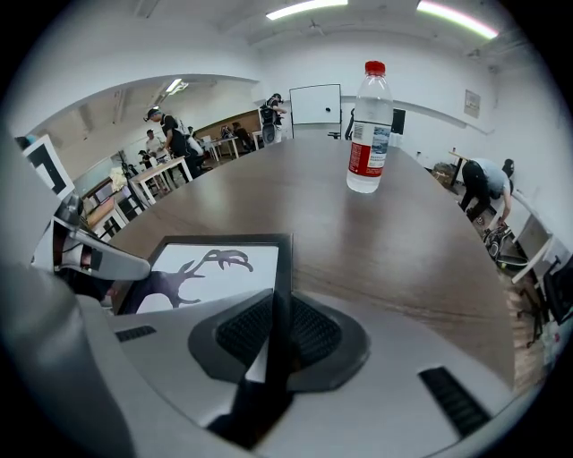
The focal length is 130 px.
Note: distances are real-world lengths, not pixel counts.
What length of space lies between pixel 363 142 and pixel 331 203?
11.5cm

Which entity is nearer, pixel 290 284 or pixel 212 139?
pixel 290 284

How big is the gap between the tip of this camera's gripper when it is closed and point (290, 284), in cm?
1.4

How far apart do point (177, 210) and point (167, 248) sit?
17.0 centimetres

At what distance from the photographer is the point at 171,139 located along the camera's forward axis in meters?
1.680

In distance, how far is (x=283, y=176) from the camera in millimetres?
333

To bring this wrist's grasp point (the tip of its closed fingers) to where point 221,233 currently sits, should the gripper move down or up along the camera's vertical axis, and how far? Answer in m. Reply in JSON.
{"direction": "up", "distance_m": 0.040}

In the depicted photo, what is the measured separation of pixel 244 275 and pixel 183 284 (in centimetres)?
7.1

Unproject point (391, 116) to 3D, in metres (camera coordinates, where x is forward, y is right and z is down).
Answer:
(0.142, 0.166, -0.169)

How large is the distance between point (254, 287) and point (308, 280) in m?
0.052

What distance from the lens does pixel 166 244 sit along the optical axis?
0.151 meters

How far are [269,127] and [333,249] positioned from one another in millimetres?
3358

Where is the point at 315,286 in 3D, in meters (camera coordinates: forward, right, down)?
(0.120, 0.029, 0.058)

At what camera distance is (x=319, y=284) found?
4.77 inches

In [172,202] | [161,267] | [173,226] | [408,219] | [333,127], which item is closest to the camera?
[161,267]

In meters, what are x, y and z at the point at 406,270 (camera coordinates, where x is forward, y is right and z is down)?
(0.115, 0.133, 0.050)

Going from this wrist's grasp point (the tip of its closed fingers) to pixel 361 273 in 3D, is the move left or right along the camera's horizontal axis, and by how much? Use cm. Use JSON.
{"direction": "right", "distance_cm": 8.5}

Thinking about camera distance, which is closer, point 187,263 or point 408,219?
point 187,263

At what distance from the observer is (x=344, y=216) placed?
192 mm

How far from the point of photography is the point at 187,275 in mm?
124

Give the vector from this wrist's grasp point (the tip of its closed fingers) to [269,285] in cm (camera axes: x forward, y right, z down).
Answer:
(0.8, -0.6, 0.1)

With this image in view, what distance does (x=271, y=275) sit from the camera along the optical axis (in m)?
0.121

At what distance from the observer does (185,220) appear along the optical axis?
23.2cm

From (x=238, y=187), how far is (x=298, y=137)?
3794 millimetres

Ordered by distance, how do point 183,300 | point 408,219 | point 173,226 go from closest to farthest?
point 183,300 → point 408,219 → point 173,226

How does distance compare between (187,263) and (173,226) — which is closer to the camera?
(187,263)

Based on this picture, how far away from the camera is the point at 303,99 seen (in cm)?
254.4
